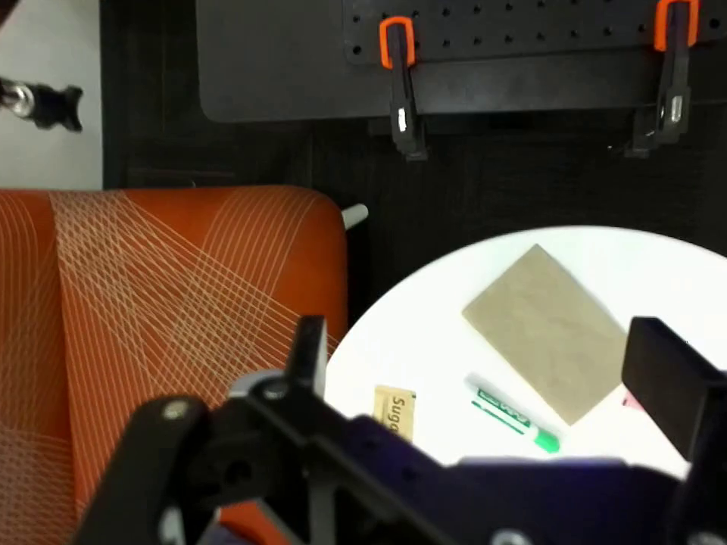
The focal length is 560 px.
How far away from the viewer does the point at [630, 47] sit? Round it. 44 cm.
The point at [95, 133] — depth? Round it. 139 cm.
Camera-to-point at [42, 344] range? Round it. 93 cm.
how far away is the point at [627, 93] from the point at [95, 133]
Round it. 130 cm.
